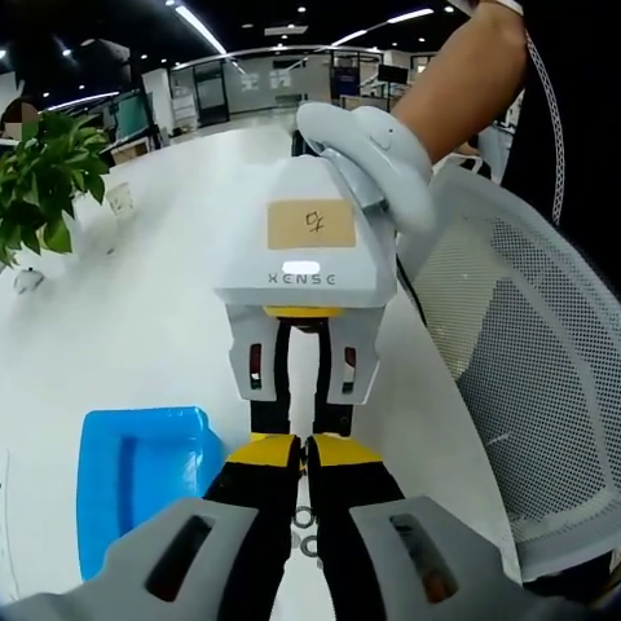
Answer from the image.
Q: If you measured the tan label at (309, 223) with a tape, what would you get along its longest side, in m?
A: My estimate is 0.026 meters.
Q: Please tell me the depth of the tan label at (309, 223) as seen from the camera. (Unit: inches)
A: 3.1 inches from the camera.
